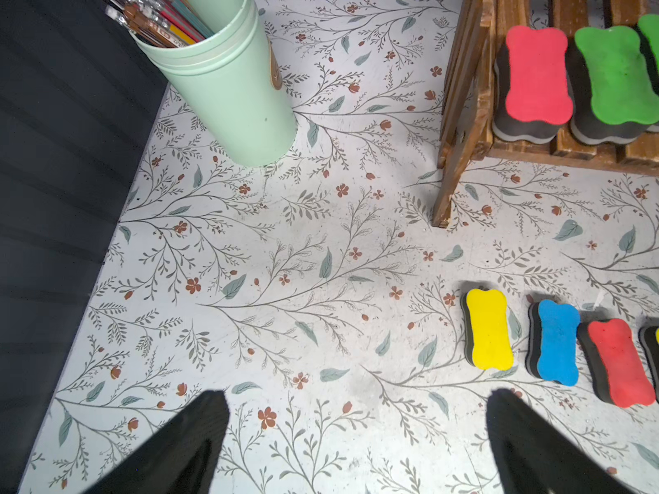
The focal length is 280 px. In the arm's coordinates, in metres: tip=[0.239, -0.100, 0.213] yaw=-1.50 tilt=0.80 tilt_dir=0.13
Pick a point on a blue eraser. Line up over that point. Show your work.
Blue eraser: at (559, 316)
Spot straight below the gripper: (364, 365)
Offset right in the image ≈ 0.190 m
Offset up in the image ≈ 0.043 m
Image right, in the arm's axes = (cos(yaw), sin(yaw)) = (cos(-1.50), sin(-1.50)) = (0.071, -0.997)
Image up, in the arm's axes = (-sin(yaw), cos(yaw)) = (0.997, 0.071)
Move = offset right × image right + offset up × image up = 0.190 × (0.071, -0.997) + 0.043 × (0.997, 0.071) = (0.056, -0.186) m
Target = tip + move = (0.239, -0.100) + (0.056, -0.186) = (0.295, -0.286) m
Distance to move = √(0.056² + (-0.186)²) = 0.194 m
Lined up before the move (within 0.02 m)? 0.194 ≥ 0.02, so no
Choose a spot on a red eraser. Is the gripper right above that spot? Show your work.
Red eraser: at (538, 98)
Spot straight below the gripper: (364, 365)
Offset right in the image ≈ 0.109 m
Offset up in the image ≈ 0.146 m
Image right, in the arm's axes = (cos(yaw), sin(yaw)) = (cos(-1.50), sin(-1.50)) = (0.071, -0.997)
Image up, in the arm's axes = (-sin(yaw), cos(yaw)) = (0.997, 0.071)
Move = offset right × image right + offset up × image up = 0.109 × (0.071, -0.997) + 0.146 × (0.997, 0.071) = (0.153, -0.098) m
Target = tip + move = (0.239, -0.100) + (0.153, -0.098) = (0.392, -0.198) m
Distance to move = √(0.153² + (-0.098)²) = 0.182 m
Lined up (within 0.02 m)? 0.182 ≥ 0.02, so no
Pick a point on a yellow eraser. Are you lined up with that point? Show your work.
Yellow eraser: at (491, 354)
Spot straight below the gripper: (364, 365)
Offset right in the image ≈ 0.121 m
Offset up in the image ≈ 0.010 m
Image right, in the arm's axes = (cos(yaw), sin(yaw)) = (cos(-1.50), sin(-1.50)) = (0.071, -0.997)
Image up, in the arm's axes = (-sin(yaw), cos(yaw)) = (0.997, 0.071)
Move = offset right × image right + offset up × image up = 0.121 × (0.071, -0.997) + 0.010 × (0.997, 0.071) = (0.019, -0.120) m
Target = tip + move = (0.239, -0.100) + (0.019, -0.120) = (0.258, -0.220) m
Distance to move = √(0.019² + (-0.120)²) = 0.121 m
Lined up (within 0.02 m)? 0.121 ≥ 0.02, so no
